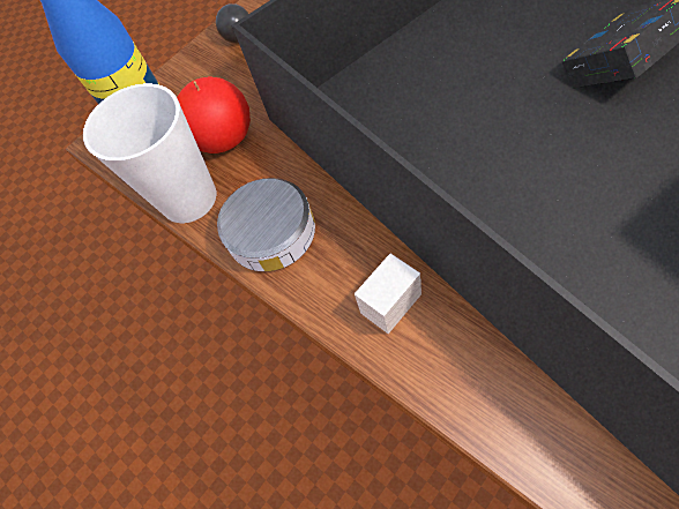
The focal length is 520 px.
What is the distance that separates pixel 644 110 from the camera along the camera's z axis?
1.593 ft

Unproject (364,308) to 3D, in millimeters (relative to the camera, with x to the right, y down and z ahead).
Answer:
(20, 44, 416)

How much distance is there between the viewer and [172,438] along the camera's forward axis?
130.0cm

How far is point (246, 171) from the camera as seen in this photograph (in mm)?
533

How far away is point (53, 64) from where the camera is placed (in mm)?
2110

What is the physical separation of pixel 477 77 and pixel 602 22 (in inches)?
5.94

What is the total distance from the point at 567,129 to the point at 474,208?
126mm

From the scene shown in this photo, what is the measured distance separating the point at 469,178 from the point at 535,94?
12.3cm

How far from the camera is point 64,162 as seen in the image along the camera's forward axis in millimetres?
1831

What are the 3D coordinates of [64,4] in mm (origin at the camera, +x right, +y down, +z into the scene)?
(-219, -199, 414)

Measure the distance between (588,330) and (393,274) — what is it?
15.3cm

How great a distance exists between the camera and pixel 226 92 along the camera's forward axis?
50.3 centimetres

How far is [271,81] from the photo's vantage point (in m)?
0.47

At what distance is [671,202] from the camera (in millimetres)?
436

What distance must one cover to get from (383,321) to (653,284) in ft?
0.71

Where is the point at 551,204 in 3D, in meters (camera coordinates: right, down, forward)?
(0.188, -0.044, 0.454)

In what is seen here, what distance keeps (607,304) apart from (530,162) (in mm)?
150

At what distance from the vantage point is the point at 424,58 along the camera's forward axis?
565 millimetres
